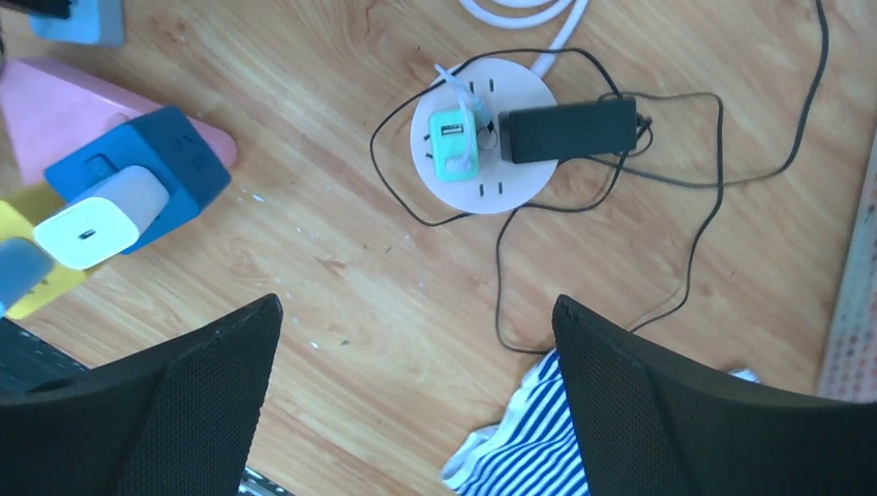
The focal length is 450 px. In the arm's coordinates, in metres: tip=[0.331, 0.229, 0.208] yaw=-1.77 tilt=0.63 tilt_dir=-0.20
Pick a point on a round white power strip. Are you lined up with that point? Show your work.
Round white power strip: at (507, 183)
Going straight down, the gripper lands at: (426, 212)
Offset right in the image ≈ 0.055 m
Offset up in the image ≈ 0.024 m
Image right, in the arm's axes = (cos(yaw), sin(yaw)) = (cos(-1.77), sin(-1.77)) = (-0.198, -0.980)
Image up, in the arm's axes = (-sin(yaw), cos(yaw)) = (0.980, -0.198)
Move = offset right × image right + offset up × image up = 0.055 × (-0.198, -0.980) + 0.024 × (0.980, -0.198) = (0.013, -0.059) m
Goal = tip + move = (0.331, 0.229) + (0.013, -0.059) = (0.344, 0.170) m
Distance to move = √(0.013² + (-0.059)²) = 0.060 m
Lined up (within 0.02 m)? 0.060 ≥ 0.02, so no
